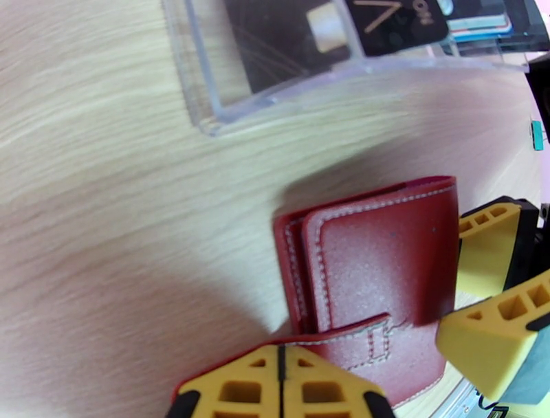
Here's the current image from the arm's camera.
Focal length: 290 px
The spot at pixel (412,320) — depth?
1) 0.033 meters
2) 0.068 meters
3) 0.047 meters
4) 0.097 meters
4) 0.097 meters
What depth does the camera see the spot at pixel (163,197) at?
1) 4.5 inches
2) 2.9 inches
2) 2.9 inches
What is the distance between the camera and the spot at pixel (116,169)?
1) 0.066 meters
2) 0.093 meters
1) 0.066 meters
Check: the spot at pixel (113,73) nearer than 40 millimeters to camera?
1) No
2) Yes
1) No
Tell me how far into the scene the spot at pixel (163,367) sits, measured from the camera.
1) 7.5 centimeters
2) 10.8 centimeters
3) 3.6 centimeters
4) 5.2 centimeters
1) 7.5 centimeters
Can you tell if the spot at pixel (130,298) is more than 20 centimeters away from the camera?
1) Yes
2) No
2) No
